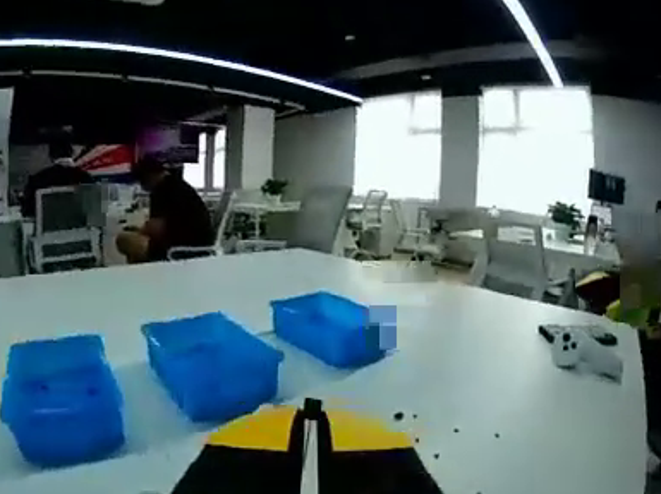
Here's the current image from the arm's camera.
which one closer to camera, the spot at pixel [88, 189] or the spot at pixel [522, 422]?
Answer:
the spot at pixel [522, 422]
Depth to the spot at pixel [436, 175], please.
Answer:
Roughly 16.0 feet.
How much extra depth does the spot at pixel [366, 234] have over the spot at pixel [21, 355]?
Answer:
14.7 feet, approximately.
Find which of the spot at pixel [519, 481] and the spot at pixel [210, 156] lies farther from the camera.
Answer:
That would be the spot at pixel [210, 156].
